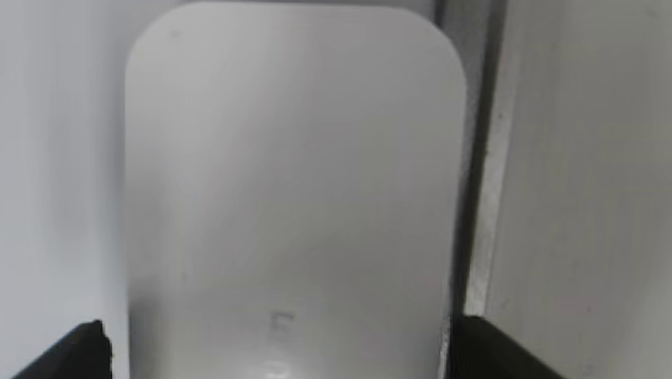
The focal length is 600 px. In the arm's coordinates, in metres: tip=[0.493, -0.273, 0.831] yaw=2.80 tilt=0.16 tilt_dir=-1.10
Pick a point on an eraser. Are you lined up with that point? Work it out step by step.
Eraser: pixel (292, 279)
Going straight down, the gripper lands at: (278, 352)
Gap right in the picture ≈ 0.003 m
Gap up in the picture ≈ 0.016 m
Picture right, in the arm's axes = (cos(yaw), sin(yaw)) = (cos(2.80), sin(2.80)) = (-0.942, 0.335)
Picture up, in the arm's axes = (-sin(yaw), cos(yaw)) = (-0.335, -0.942)
Move = gap right × picture right + gap up × picture up = 0.003 × (-0.942, 0.335) + 0.016 × (-0.335, -0.942) = (-0.008, -0.014) m
Goal = tip + move = (0.493, -0.273) + (-0.008, -0.014) = (0.485, -0.287) m
Length of the move = √((-0.008)² + (-0.014)²) = 0.016 m
Lined up (within 0.02 m)? 0.016 < 0.02, so yes
